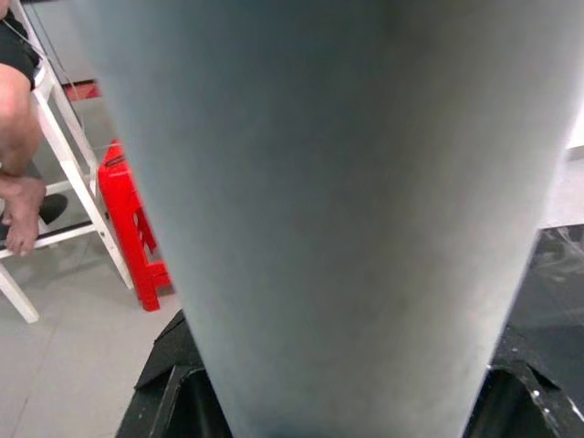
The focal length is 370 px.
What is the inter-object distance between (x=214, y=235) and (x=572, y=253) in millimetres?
275

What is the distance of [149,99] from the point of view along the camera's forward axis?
0.038m

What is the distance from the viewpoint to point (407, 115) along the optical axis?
0.111 ft

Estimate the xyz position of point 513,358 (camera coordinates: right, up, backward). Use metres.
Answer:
(0.038, -0.024, -0.062)

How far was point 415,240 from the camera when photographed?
4.0 cm

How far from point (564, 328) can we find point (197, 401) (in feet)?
0.695

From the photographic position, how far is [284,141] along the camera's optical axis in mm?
34

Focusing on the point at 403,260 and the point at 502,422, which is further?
the point at 502,422

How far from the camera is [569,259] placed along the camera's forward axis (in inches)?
9.19

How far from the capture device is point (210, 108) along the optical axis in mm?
34

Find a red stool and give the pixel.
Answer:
(129, 224)

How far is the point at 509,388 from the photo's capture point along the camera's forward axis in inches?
2.42

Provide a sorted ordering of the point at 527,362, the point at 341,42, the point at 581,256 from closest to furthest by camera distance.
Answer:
the point at 341,42 < the point at 527,362 < the point at 581,256

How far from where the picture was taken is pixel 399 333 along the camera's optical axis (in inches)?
1.86

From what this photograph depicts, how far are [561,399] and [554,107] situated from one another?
1.94 inches

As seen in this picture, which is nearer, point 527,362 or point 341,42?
point 341,42

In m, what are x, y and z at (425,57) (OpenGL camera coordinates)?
(0.012, 0.014, -0.032)
